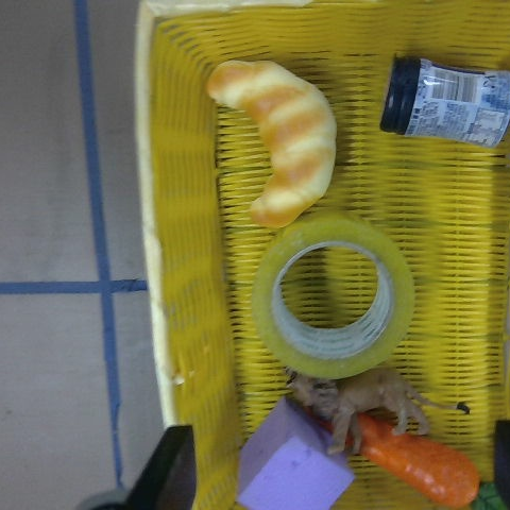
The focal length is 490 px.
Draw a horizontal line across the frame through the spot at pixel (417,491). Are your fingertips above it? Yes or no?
yes
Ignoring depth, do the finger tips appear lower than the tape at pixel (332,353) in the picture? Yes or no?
yes
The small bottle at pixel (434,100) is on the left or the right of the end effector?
right
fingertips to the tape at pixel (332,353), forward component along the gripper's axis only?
17.9 cm
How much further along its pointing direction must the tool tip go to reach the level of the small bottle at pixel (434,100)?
15.5 cm
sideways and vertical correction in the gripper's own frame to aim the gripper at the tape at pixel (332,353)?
right by 0.5 cm, then down by 2.8 cm
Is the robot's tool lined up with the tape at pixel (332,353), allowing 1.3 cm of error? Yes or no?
no
